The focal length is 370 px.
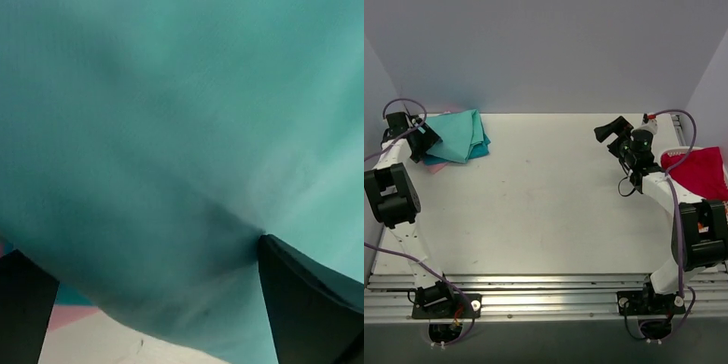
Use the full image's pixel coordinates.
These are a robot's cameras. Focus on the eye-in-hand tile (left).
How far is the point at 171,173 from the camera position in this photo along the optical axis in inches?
5.83

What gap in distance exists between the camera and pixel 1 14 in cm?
11.7

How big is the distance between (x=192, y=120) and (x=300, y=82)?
0.058 metres

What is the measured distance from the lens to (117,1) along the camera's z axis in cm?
12.9

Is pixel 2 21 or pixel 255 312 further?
pixel 255 312

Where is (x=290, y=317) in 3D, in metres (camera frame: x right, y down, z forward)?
(0.032, 0.040, 0.108)

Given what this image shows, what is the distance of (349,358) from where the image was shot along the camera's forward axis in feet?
0.236

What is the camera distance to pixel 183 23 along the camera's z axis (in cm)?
14.2

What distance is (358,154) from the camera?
0.637 ft

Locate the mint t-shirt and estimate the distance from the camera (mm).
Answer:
(186, 120), 147 mm

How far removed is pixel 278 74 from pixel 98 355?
7.14 inches

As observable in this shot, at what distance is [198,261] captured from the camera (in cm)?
16.2

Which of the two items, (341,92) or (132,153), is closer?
(132,153)

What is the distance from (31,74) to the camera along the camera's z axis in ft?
0.401

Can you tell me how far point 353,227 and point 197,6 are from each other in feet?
0.477

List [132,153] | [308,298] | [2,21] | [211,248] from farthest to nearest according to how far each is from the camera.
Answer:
[211,248] > [132,153] > [2,21] > [308,298]

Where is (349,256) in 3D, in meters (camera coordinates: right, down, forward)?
(0.099, 0.044, 0.215)

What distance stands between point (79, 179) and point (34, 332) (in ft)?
0.178
